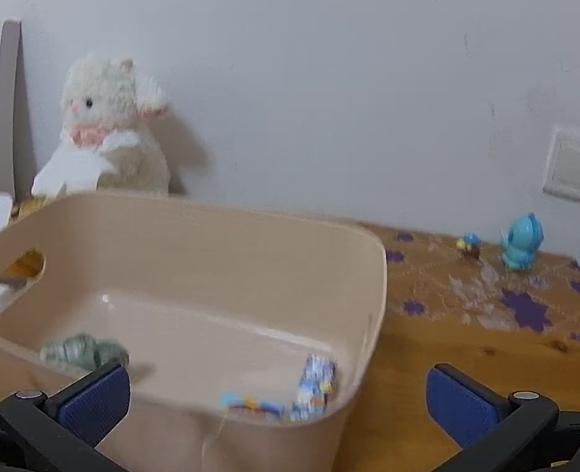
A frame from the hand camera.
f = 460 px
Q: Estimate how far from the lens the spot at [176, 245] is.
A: 404 millimetres.
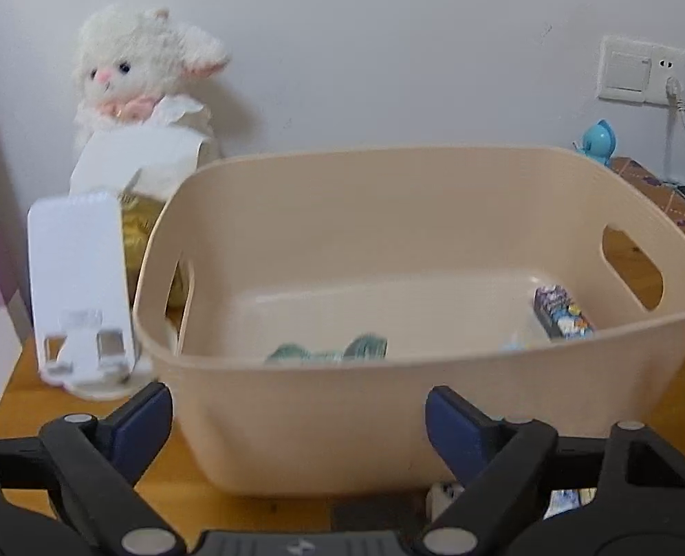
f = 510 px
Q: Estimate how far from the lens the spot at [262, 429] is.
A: 207 millimetres.
